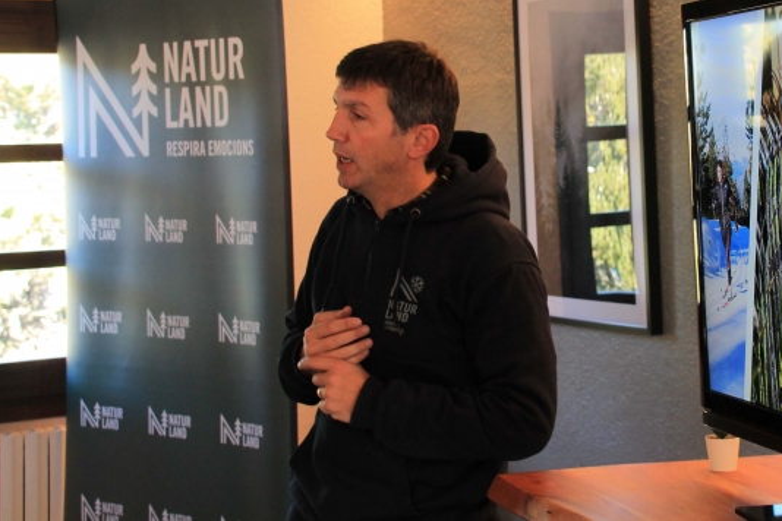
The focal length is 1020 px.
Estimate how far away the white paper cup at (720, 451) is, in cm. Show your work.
Edges: (716, 434), (716, 472)
Real span ≈ 6.1 cm
Span in the image = 472 − 434 = 38 px
Distance = focal length × real span ÷ span in the image = 1020 × 6.1 ÷ 38 = 163.7 cm
